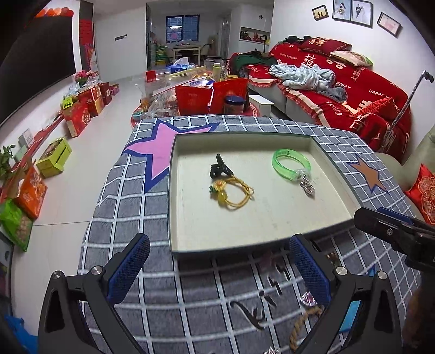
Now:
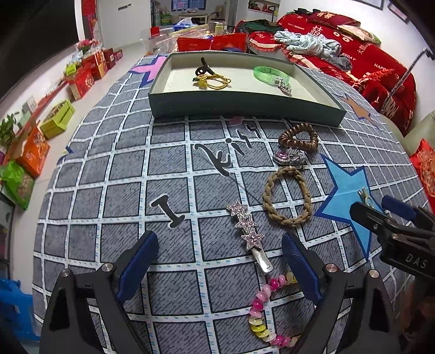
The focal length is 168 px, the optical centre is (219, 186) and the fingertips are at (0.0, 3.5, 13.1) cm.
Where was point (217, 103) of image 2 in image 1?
[245, 248]
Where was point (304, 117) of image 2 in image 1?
[328, 233]
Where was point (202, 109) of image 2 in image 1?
[230, 252]
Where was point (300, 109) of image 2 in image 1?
[325, 229]
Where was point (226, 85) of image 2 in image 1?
[249, 197]
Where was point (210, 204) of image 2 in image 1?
out of view
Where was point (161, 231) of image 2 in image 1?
out of view
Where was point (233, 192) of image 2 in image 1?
[268, 342]
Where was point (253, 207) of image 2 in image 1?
[283, 348]
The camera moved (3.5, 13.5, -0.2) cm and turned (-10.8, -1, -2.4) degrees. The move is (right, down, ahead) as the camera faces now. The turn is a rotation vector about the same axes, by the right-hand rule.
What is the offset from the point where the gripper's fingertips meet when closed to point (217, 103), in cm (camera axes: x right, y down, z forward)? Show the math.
In image 1: (245, 248)
Lens distortion: too large to triangulate
Depth by eye ~ 18.0 cm
Right of the camera ~ -0.3 cm
Down from the camera ~ -9.7 cm
Offset = (right, down, depth) - fingertips = (-0.3, -9.7, 18.0) - (0.0, 3.5, 13.1) = (-0.3, -13.2, 4.9) cm
Is that point where the fingertips would close? no
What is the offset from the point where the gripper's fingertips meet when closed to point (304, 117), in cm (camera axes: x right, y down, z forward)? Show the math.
In image 1: (328, 233)
Lens distortion: too large to triangulate
Depth by eye ~ 20.4 cm
Right of the camera ~ 12.2 cm
Down from the camera ~ -9.9 cm
Offset = (right, down, depth) - fingertips = (12.2, -9.9, 20.4) - (0.0, 3.5, 13.1) = (12.2, -13.4, 7.3) cm
Is that point where the fingertips would close? no
